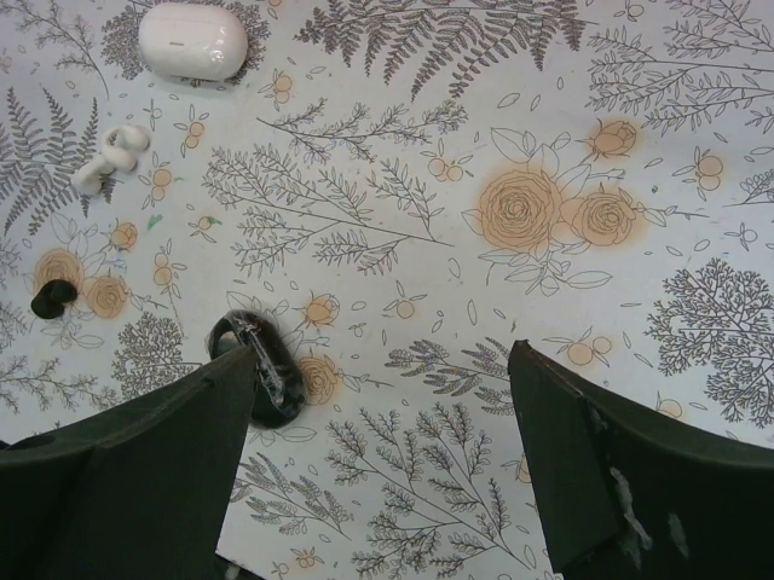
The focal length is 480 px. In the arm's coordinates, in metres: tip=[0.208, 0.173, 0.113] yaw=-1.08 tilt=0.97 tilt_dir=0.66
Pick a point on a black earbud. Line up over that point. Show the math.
Black earbud: at (57, 293)
Where the gripper would land: (433, 347)
Offset right in the picture ~ -0.237 m
Offset up in the picture ~ 0.032 m
Picture right, in the arm's axes = (cos(yaw), sin(yaw)) = (cos(-1.08), sin(-1.08)) = (0.471, -0.882)
Picture up, in the arm's axes = (-sin(yaw), cos(yaw)) = (0.882, 0.471)
Move = offset right * picture right + offset up * picture up = -0.237 * (0.471, -0.882) + 0.032 * (0.882, 0.471) = (-0.083, 0.224) m
Target = tip + move = (0.208, 0.173) + (-0.083, 0.224) = (0.125, 0.397) m
Distance to move = sqrt((-0.083)**2 + 0.224**2) = 0.239 m
Lined up to begin with (within 0.02 m)? 0.239 >= 0.02, so no
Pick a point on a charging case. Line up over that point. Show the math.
Charging case: at (195, 41)
Where the gripper would land: (433, 347)
Offset right in the picture ~ -0.128 m
Offset up in the picture ~ 0.169 m
Picture right, in the arm's axes = (cos(yaw), sin(yaw)) = (cos(-1.08), sin(-1.08)) = (0.471, -0.882)
Picture up, in the arm's axes = (-sin(yaw), cos(yaw)) = (0.882, 0.471)
Move = offset right * picture right + offset up * picture up = -0.128 * (0.471, -0.882) + 0.169 * (0.882, 0.471) = (0.089, 0.192) m
Target = tip + move = (0.208, 0.173) + (0.089, 0.192) = (0.297, 0.365) m
Distance to move = sqrt(0.089**2 + 0.192**2) = 0.212 m
Lined up to begin with (within 0.02 m)? 0.212 >= 0.02, so no
